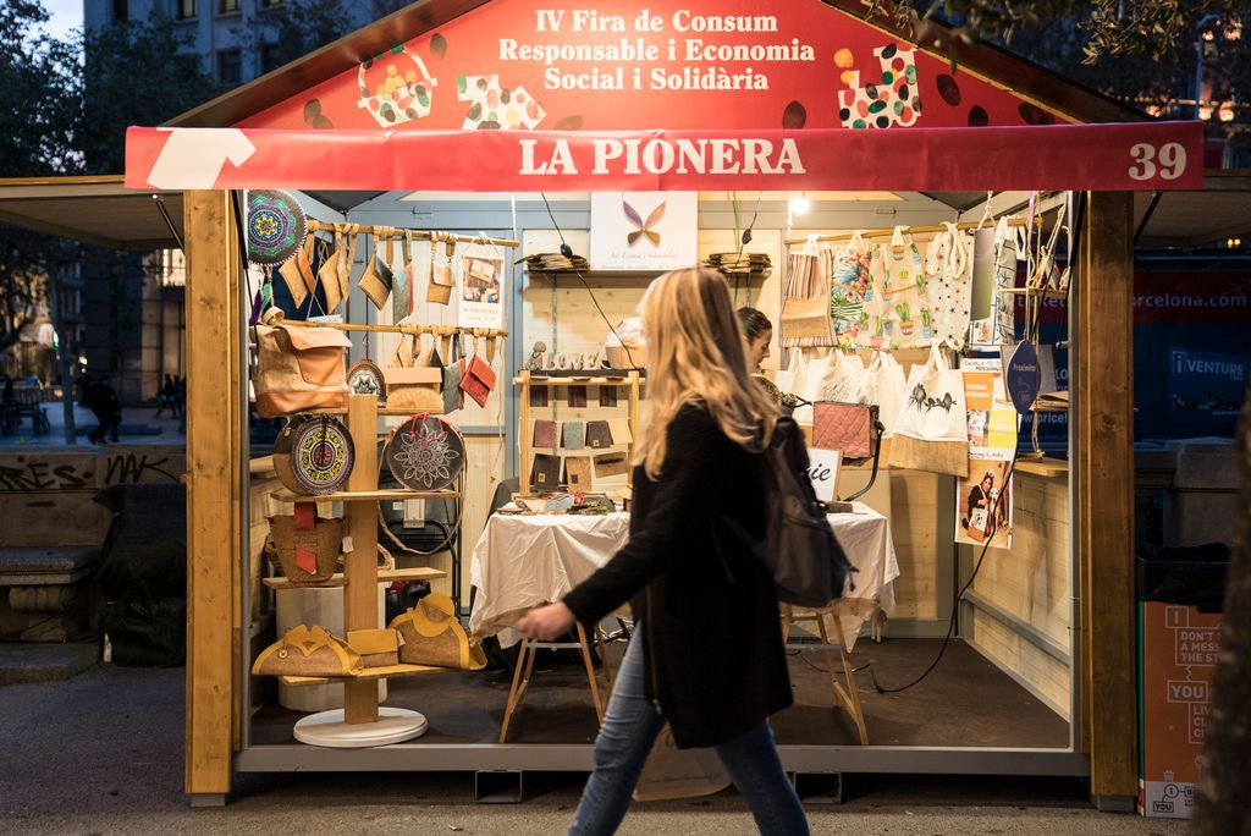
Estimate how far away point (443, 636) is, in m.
4.755
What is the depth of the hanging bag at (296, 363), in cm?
460.0
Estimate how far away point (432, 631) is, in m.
4.755
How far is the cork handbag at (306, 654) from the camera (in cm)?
464.0
